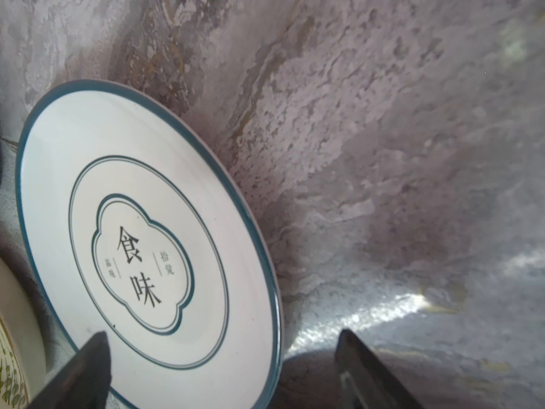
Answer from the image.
<question>How far away does pixel x=18, y=28 sit from the point where this was shot? Roughly is fine.</question>
<answer>15 cm.</answer>
<question>Compared with pixel x=512, y=287, is pixel x=119, y=200 farther from the camera?</question>
<answer>Yes.</answer>
<question>Could you work out the distance between pixel x=18, y=28 and pixel x=119, y=200? Roughly is fine.</question>
<answer>12 cm.</answer>
<question>Measure the straight-line distance from pixel x=64, y=156 to pixel x=177, y=110. Roughly is fine.</question>
<answer>8 cm.</answer>
